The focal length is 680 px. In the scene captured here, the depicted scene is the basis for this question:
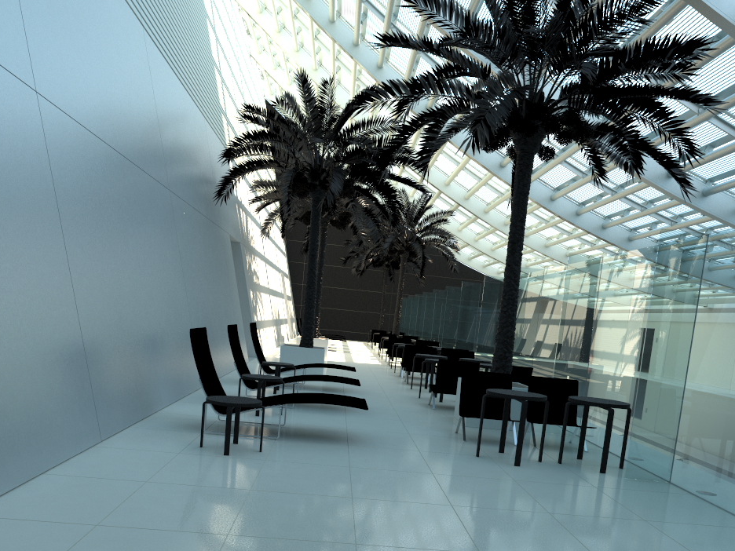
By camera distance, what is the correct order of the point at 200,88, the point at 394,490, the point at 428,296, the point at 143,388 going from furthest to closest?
1. the point at 428,296
2. the point at 200,88
3. the point at 143,388
4. the point at 394,490

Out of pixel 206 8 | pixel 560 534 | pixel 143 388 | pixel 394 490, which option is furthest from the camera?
pixel 206 8

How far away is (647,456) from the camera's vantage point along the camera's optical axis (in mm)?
7090

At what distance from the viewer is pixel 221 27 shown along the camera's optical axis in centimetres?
2383

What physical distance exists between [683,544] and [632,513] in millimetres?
787

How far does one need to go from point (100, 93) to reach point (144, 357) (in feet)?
10.4

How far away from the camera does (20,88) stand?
638 cm

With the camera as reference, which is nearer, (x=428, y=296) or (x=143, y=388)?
(x=143, y=388)

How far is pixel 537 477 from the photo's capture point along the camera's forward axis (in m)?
6.74

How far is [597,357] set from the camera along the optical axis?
967 cm

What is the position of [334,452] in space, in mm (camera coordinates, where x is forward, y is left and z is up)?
(7098, 351, -1867)

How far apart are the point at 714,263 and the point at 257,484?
5027 mm

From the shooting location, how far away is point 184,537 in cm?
404

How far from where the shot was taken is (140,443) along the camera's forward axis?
6697 millimetres

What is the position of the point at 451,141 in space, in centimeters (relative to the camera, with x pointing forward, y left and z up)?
(2244, -263, 406)

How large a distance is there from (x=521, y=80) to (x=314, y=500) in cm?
1332

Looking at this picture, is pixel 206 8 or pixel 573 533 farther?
pixel 206 8

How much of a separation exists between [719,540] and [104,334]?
6.14 m

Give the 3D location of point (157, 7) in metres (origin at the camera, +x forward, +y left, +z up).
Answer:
(13.39, 3.73, 4.66)

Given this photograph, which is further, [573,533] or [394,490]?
[394,490]

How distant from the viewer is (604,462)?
7.28 m

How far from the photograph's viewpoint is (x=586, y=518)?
5.32 m

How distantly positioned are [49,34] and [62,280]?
2613 mm
